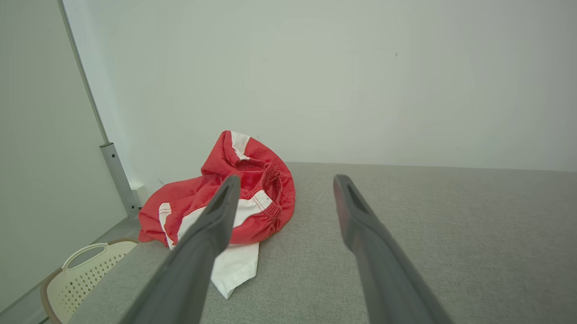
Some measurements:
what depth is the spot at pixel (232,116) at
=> About 801 millimeters
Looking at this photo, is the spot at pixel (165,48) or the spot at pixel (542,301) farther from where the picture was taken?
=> The spot at pixel (165,48)
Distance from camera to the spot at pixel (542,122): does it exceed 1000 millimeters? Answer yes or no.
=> No
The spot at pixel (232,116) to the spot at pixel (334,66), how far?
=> About 358 millimeters
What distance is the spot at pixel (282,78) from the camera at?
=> About 717 millimeters
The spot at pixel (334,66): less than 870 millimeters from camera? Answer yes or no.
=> Yes
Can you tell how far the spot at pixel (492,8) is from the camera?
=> About 538 millimeters
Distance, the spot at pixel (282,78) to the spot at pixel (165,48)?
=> About 412 millimeters
